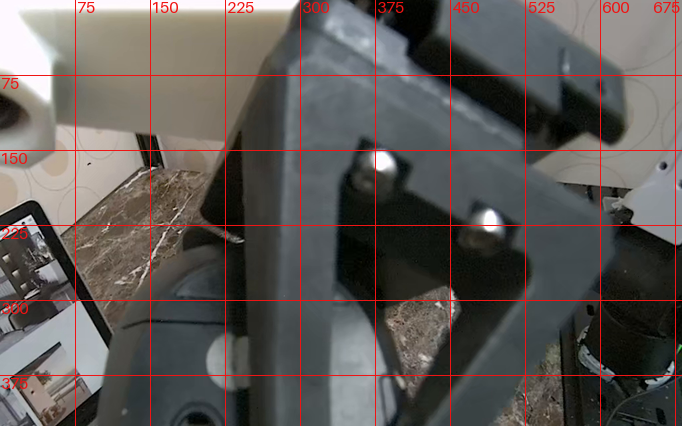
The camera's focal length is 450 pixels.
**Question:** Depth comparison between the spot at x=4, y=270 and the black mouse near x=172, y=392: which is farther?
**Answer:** The spot at x=4, y=270

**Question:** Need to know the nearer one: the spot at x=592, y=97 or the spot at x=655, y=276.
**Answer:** The spot at x=592, y=97

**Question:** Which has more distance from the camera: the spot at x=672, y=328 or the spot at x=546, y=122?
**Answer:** The spot at x=672, y=328

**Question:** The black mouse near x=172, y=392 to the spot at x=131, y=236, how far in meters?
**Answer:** 0.662 m

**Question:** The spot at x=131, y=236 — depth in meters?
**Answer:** 0.659 m

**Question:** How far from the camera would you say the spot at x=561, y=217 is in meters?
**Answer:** 0.083 m

